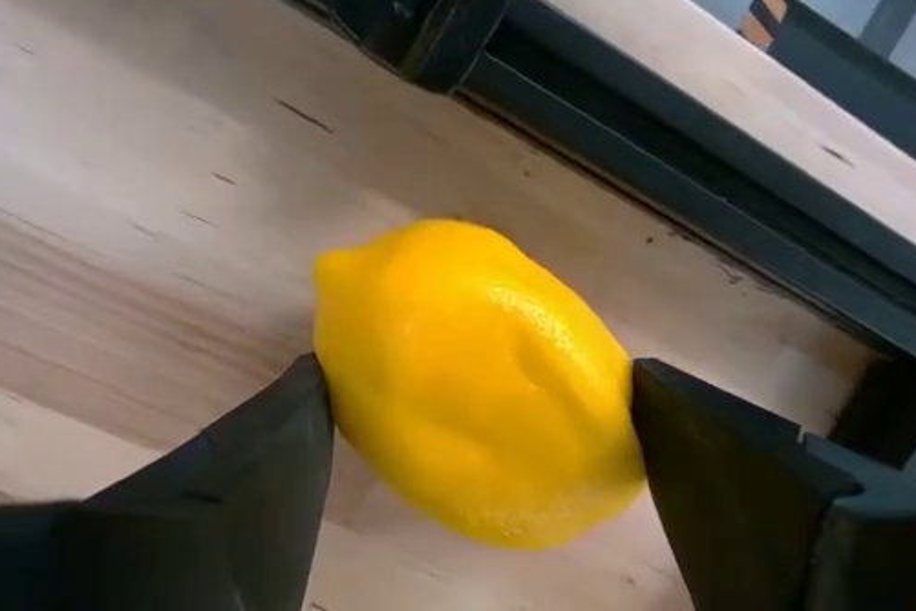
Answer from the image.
[request] In the wrist camera image, does the gripper need to move up or down to point straight at the black frame rail at (702, 171)?
[reply] up
[request] Estimate the sideways and vertical offset of the yellow lemon at (472, 377) from the gripper's line of sight. No need to be exact.
[reply] left by 1 centimeter, up by 1 centimeter
[request] Estimate how far the black frame rail at (702, 171) sits to the left or right of the gripper tips. No need to be exact.
[reply] right by 4 centimeters
